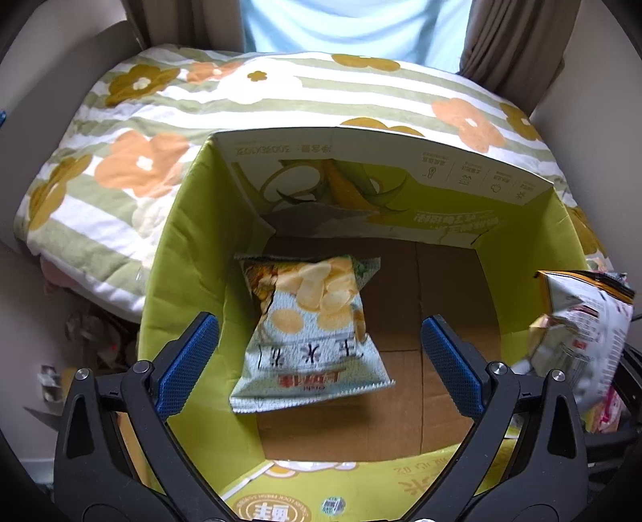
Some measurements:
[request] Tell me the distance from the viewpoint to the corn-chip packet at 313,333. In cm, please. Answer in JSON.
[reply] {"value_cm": 15.3}
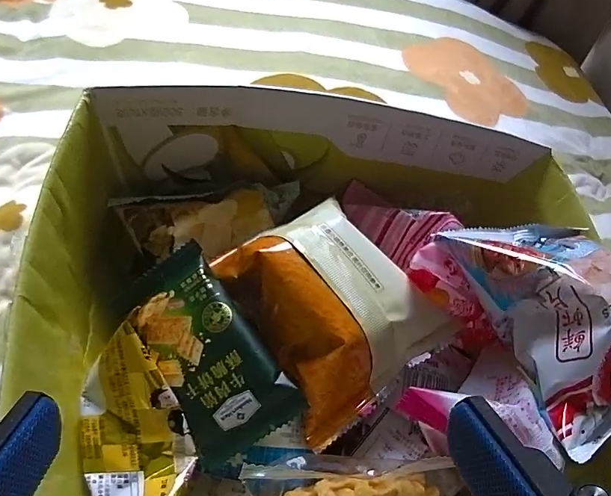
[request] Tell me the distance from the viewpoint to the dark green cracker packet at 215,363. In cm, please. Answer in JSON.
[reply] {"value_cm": 19.3}
